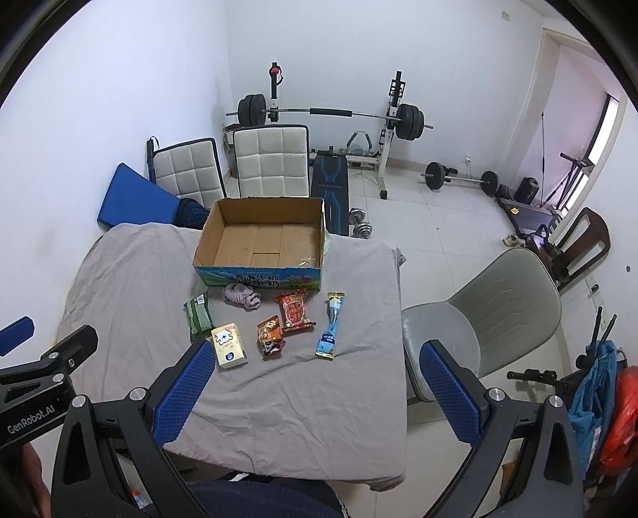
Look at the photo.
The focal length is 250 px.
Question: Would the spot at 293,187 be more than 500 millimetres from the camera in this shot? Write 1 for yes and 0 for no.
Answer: 1

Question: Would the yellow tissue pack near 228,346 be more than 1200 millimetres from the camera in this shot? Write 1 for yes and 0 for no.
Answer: 0

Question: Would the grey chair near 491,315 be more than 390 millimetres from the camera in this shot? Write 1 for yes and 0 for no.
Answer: 1

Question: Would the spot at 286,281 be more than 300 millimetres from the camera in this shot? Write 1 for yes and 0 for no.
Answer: 1

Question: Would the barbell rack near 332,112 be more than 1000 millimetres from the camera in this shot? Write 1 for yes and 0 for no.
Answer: 1

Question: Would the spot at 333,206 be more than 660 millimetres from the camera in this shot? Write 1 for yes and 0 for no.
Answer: 1

